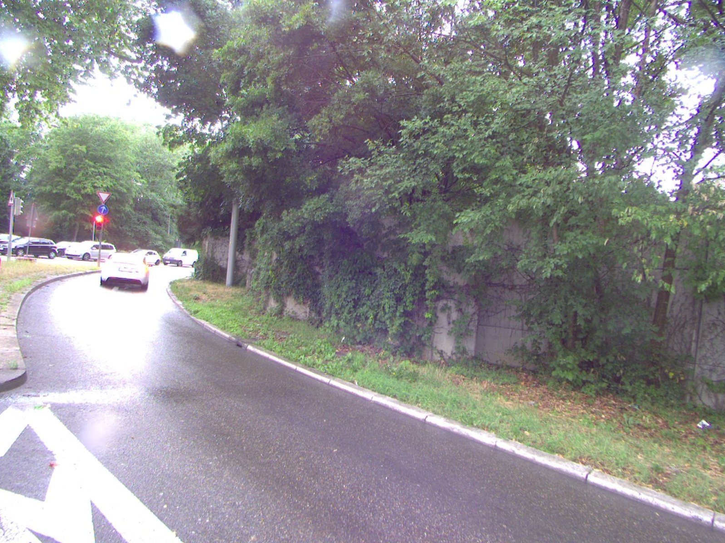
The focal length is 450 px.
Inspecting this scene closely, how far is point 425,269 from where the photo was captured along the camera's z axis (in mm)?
9052

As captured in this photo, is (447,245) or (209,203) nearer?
(447,245)

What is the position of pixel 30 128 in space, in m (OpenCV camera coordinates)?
(-17.84, -7.40, 23.84)

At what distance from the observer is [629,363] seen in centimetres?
796

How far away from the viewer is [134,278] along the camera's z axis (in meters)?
18.6

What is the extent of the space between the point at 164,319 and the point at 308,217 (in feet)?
19.3

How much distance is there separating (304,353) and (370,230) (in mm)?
2755

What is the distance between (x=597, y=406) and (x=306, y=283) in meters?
8.53

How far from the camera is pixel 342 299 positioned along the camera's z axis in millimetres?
9946

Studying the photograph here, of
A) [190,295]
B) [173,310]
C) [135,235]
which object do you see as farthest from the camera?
[135,235]

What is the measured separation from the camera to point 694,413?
6.93 m

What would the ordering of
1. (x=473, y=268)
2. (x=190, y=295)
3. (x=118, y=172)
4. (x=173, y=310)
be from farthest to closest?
(x=118, y=172) > (x=190, y=295) > (x=173, y=310) > (x=473, y=268)

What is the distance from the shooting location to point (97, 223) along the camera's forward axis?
187 ft

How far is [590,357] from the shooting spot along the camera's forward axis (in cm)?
750

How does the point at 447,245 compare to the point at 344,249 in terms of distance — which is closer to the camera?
the point at 447,245

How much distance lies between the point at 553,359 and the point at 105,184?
57.5 meters

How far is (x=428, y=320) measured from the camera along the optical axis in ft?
30.9

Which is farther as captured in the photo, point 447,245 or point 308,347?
point 308,347

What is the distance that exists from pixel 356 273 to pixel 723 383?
6.78 m

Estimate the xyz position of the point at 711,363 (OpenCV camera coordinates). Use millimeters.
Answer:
(5735, 1451, 7425)

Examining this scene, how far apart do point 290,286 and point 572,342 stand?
315 inches

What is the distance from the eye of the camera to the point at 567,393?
737cm

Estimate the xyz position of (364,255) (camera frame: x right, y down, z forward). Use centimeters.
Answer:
(4, -33, 996)
